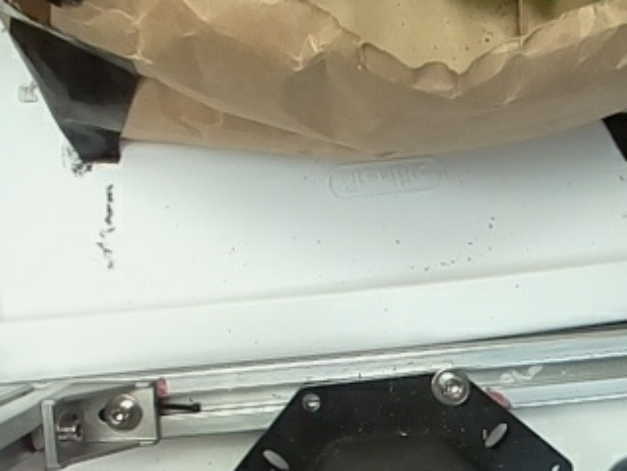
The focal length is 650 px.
Give the pixel coordinates of the white board.
=> (379, 231)
Point to a metal rail, then give the depth in cm.
=> (517, 369), 29.3 cm
How far does pixel (107, 12) lie from the point of view of this shot in cm?
=> 17.4 cm
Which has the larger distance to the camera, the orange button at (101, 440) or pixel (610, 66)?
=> Not in view
